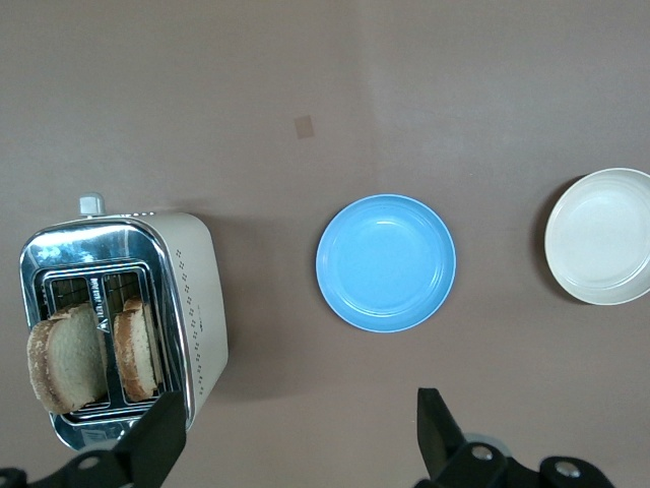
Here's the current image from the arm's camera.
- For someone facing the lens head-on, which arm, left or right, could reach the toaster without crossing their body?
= right
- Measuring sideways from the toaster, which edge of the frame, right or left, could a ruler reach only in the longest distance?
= right
